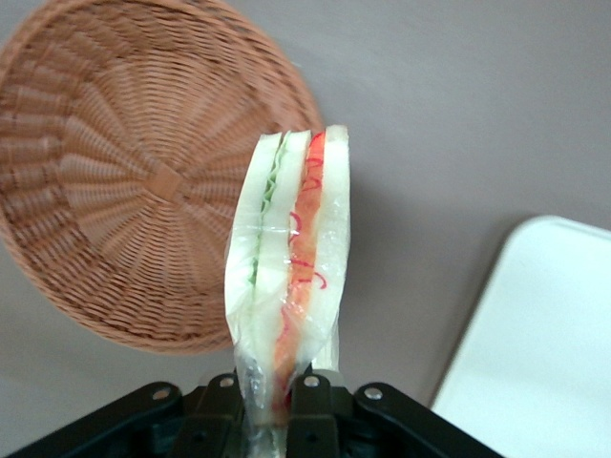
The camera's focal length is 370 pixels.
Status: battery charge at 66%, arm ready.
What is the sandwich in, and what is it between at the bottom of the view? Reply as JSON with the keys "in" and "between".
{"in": "clear plastic wrapping", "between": "the black gripper jaws"}
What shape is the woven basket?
The woven basket is round.
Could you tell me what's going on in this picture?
A black gripper is at the bottom of the view, with a wrapped sandwich between its jaws. Behind it, on a plain grey surface, are a brown wicker basket on the left and a flat white object with rounded corners on the right.
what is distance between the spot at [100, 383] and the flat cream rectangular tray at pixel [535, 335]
Around 0.457 metres
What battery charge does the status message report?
66%
